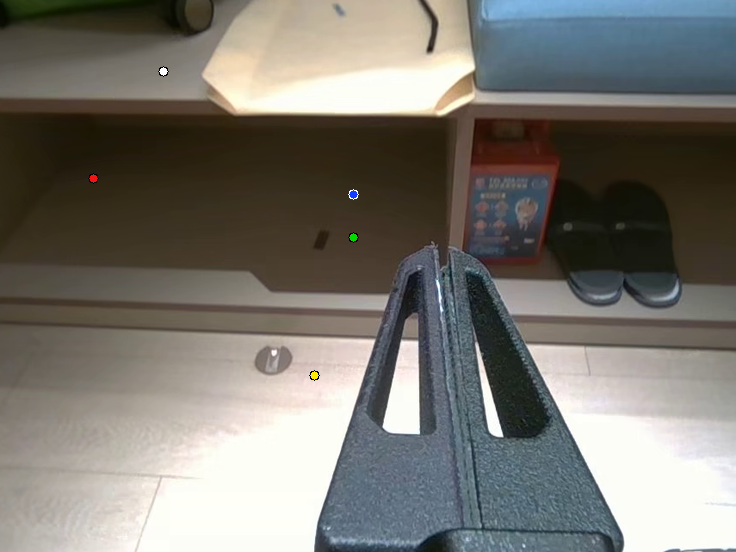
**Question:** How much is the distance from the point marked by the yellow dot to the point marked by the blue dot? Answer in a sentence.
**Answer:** They're about 36 centimetres apart.

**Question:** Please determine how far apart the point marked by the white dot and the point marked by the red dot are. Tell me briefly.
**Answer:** 54 centimetres

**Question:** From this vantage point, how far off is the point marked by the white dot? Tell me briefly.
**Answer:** Roughly 68 centimetres from the viewpoint.

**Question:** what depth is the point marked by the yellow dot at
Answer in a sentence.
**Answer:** The camera is 88 centimetres from the point marked by the yellow dot.

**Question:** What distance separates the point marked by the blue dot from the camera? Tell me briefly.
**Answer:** Depth: 105 centimetres.

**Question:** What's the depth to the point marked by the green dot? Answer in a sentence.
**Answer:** That's 98 centimetres.

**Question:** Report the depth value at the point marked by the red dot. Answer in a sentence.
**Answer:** Its depth is about 112 centimetres.

